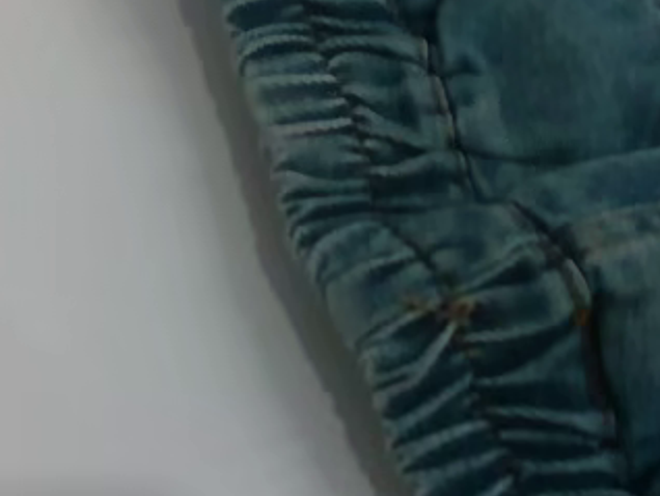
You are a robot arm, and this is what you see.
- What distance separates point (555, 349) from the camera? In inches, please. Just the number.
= 10.8
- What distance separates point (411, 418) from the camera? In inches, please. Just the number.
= 10.5
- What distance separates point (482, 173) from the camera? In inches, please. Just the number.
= 12.1
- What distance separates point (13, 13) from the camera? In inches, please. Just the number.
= 12.2
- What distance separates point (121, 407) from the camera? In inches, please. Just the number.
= 10.5
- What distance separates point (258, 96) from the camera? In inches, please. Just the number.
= 12.1
